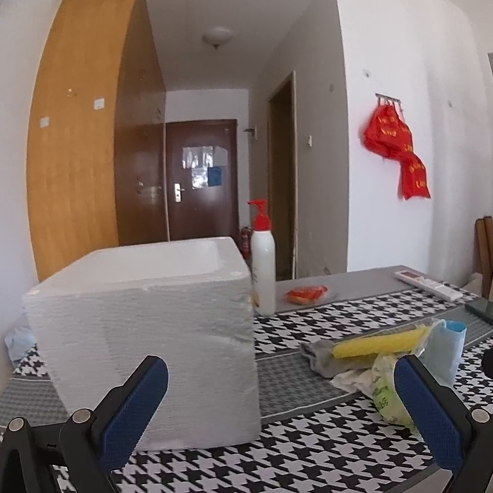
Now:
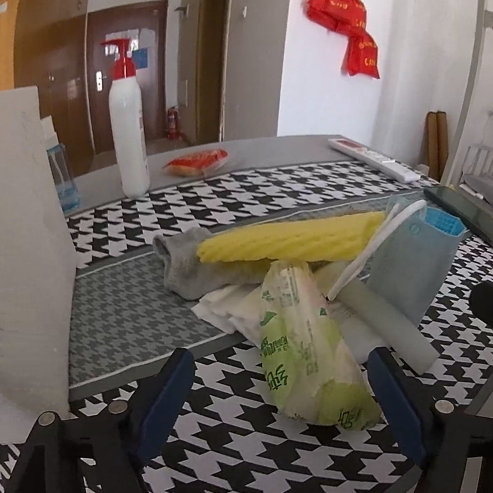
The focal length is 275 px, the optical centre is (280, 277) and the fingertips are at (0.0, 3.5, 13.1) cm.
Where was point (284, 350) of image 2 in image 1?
[386, 391]
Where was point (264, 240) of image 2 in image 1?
[368, 346]
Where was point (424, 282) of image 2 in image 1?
[450, 360]
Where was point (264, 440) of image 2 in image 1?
[375, 437]
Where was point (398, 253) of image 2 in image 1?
[437, 348]
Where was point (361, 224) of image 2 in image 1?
[419, 333]
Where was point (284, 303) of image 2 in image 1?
[385, 371]
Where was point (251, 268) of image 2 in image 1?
[363, 360]
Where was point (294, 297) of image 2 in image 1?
[390, 368]
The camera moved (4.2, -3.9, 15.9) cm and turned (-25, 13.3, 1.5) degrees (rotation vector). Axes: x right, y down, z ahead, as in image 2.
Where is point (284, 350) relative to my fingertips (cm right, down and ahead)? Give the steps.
In image 1: (386, 391)
Lens distortion: too large to triangulate
Estimated depth ~ 12.2 cm
Right of the camera = (x - centre x) * depth / focal length = (284 - 280) * 12.2 / 275 = 0.2 cm
Down from the camera = (y - centre y) * depth / focal length = (350 - 277) * 12.2 / 275 = 3.2 cm
From the fingertips = (right, down, depth) - fingertips = (0.2, 3.2, 12.2) - (0.0, 3.5, 13.1) = (0.2, -0.3, -0.9) cm
Would closing now pinch that exact spot? yes
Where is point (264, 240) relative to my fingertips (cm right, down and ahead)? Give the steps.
In image 1: (368, 346)
Lens distortion: too large to triangulate
Estimated depth ~ 16.1 cm
Right of the camera = (x - centre x) * depth / focal length = (264 - 280) * 16.1 / 275 = -0.9 cm
Down from the camera = (y - centre y) * depth / focal length = (240 - 277) * 16.1 / 275 = -2.2 cm
From the fingertips = (right, down, depth) - fingertips = (-0.9, -2.2, 16.1) - (0.0, 3.5, 13.1) = (-0.9, -5.7, 3.0) cm
Would closing now pinch that exact spot? no
